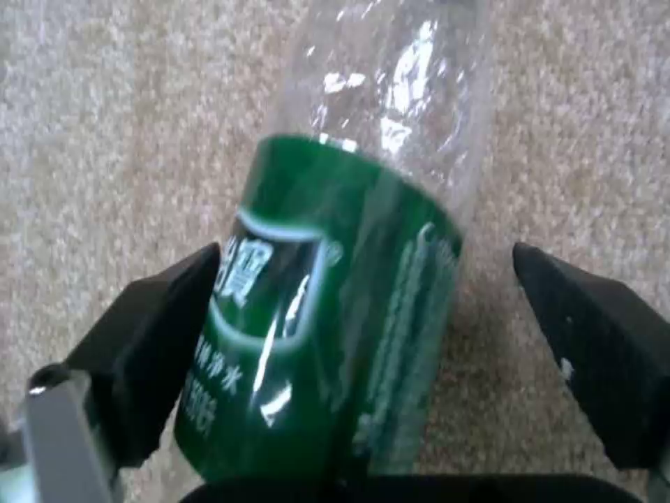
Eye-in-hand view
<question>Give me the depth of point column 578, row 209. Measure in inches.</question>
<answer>4.7 inches.</answer>
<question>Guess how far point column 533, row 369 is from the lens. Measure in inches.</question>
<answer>Looks like 4.6 inches.</answer>
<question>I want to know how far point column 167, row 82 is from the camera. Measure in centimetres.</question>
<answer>Somewhere near 14.6 centimetres.</answer>
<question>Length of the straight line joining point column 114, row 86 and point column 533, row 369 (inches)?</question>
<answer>About 7.5 inches.</answer>
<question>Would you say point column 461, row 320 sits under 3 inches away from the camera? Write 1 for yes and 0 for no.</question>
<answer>0</answer>
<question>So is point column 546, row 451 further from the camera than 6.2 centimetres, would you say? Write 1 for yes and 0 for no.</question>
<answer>1</answer>
